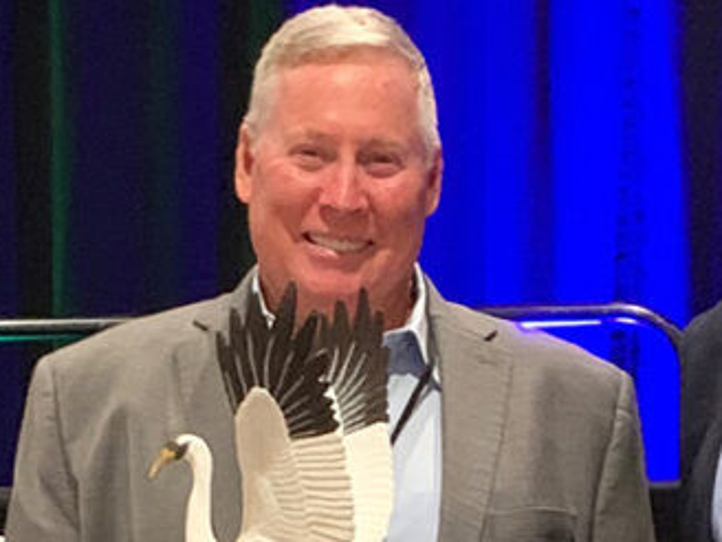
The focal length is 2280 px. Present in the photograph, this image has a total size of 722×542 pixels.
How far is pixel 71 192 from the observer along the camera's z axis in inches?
197

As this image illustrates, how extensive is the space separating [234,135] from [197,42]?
0.76ft

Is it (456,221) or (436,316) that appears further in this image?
(456,221)

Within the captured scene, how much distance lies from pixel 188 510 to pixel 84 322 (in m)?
2.13

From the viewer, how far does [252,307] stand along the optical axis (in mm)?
1967

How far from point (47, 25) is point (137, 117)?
290mm

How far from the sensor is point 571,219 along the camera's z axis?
16.1 feet

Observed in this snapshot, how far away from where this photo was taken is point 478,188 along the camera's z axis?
4918 millimetres

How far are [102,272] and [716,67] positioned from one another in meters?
1.40

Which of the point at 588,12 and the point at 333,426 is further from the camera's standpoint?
the point at 588,12

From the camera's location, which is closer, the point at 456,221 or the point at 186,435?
the point at 186,435

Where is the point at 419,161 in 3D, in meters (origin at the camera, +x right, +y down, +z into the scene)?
(0.05, -0.10, 2.04)

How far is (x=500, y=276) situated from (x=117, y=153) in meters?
0.88

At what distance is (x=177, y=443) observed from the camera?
1930 millimetres

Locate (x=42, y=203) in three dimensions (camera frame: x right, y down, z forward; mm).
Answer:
(-701, -148, 5043)

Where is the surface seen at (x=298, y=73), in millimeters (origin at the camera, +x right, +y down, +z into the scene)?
(-56, -175, 2033)

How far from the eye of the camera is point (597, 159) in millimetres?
4884

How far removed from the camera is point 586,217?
489 cm

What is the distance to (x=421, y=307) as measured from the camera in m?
2.09

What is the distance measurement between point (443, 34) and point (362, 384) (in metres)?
3.17

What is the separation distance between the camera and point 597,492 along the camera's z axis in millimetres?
2038
